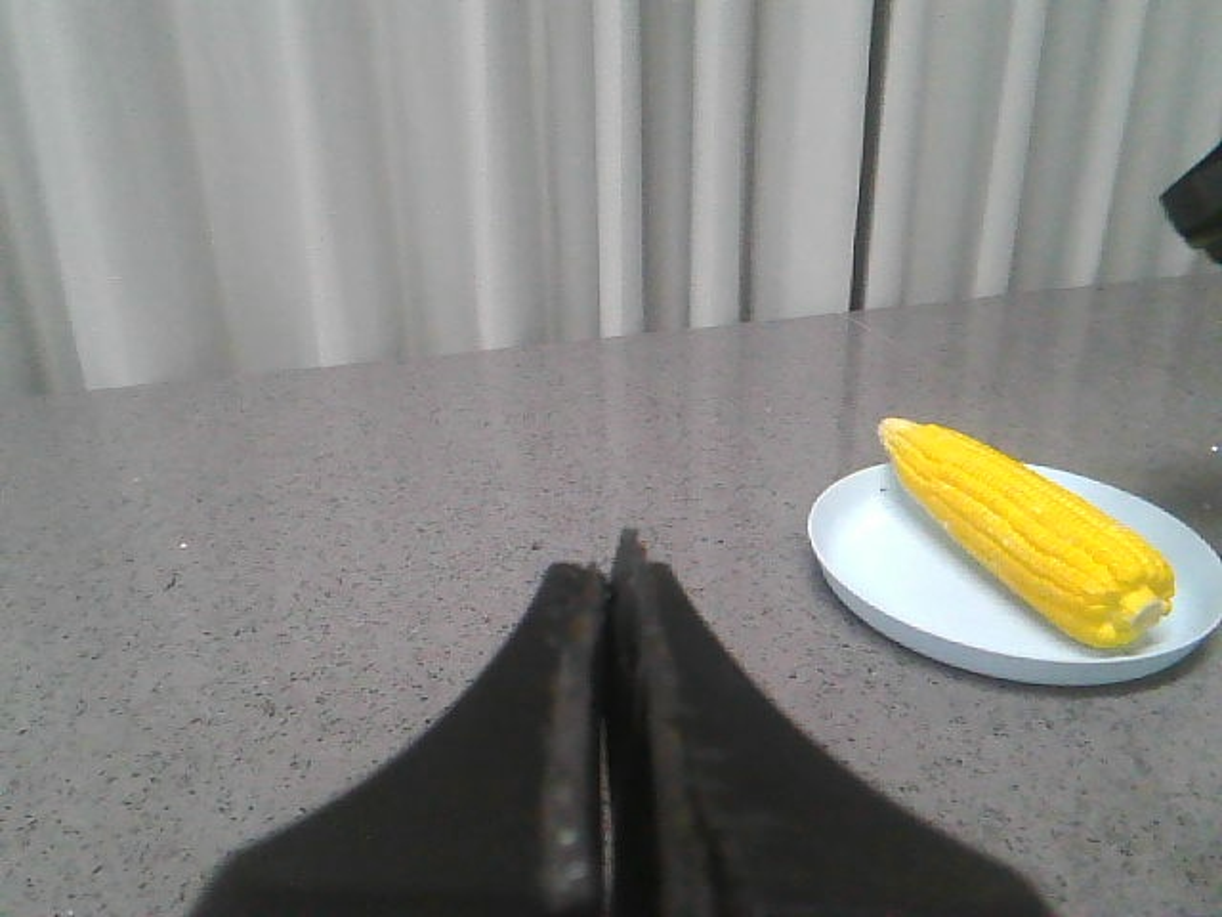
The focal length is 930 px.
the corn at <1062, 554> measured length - 0.168 m
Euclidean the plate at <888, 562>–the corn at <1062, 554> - 0.085 m
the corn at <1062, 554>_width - 0.053 m
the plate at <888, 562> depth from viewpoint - 0.463 m
